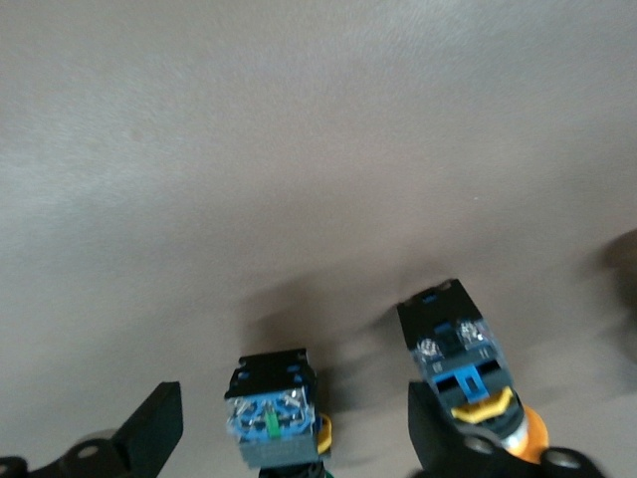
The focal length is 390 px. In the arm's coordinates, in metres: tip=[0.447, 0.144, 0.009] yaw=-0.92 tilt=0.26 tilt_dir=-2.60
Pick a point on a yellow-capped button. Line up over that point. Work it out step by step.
Yellow-capped button: pixel (272, 418)
Spot straight below the gripper: (297, 389)
Gap right in the image: about -0.010 m
Gap up in the image: about -0.006 m
Image right, in the arm's axes = (cos(yaw), sin(yaw)) = (cos(-0.92), sin(-0.92)) = (0.606, -0.796)
Image up, in the arm's axes = (-sin(yaw), cos(yaw)) = (0.796, 0.606)
Move = gap right * image right + gap up * image up = -0.010 * (0.606, -0.796) + (-0.006) * (0.796, 0.606) = (-0.011, 0.004) m
Target = tip + move = (0.447, 0.144) + (-0.011, 0.004) = (0.436, 0.148) m
Distance to move = sqrt((-0.011)^2 + 0.004^2) = 0.012 m
Lined up before the move (within 0.02 m)? 0.012 < 0.02, so yes
